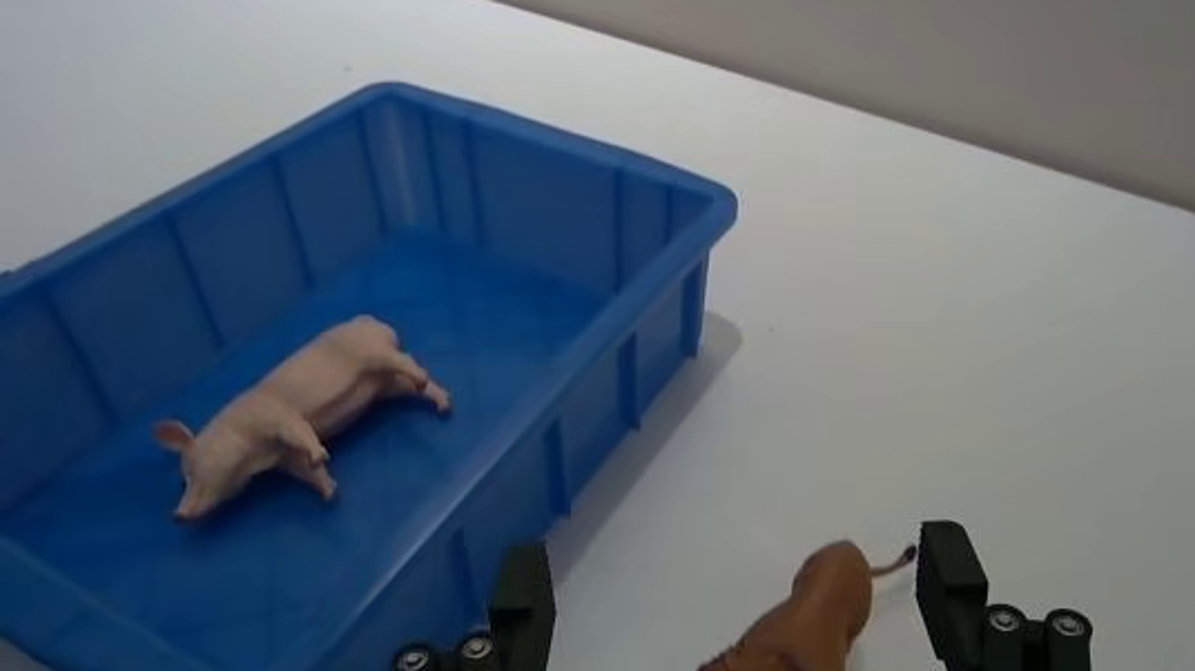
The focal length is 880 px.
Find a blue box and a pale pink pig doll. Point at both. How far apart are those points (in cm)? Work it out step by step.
Blue box: pixel (531, 255), depth ≈ 39.9 cm
Pale pink pig doll: pixel (353, 366), depth ≈ 31.3 cm
Offset across the image ≈ 6.6 cm
Depth offset = 39.9 - 31.3 = 8.6 cm
Straight-line distance = sqrt(offset across the image^2 + depth offset^2) = sqrt(6.6^2 + 8.6^2) = 10.8 cm
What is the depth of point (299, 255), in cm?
36.6
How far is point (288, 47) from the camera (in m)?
0.566
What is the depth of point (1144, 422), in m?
0.361
